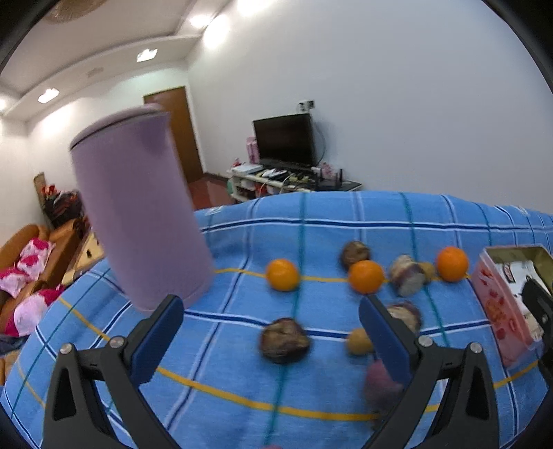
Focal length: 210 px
How far is the tall lilac bottle at pixel (138,214) away from the surface at (345,132)? No need to be exact.
157 cm.
How far is the surface at (353,63) away from the blue checked cloth at pixel (242,242)? No need to be exact.
152 cm.
How far is the surface at (318,183) away from the surface at (342,207)? No need to be exact.
123 cm.
How far is the surface at (150,148) away from the surface at (339,290)? No need to be exact.
25 cm.
Distance to the blue checked cloth at pixel (242,242) exceeds distance to the surface at (339,290) by how much? No need to be exact.
8 cm.
What depth would a depth sensor at the camera report for the surface at (353,63)? No need to be exact.
101 cm.
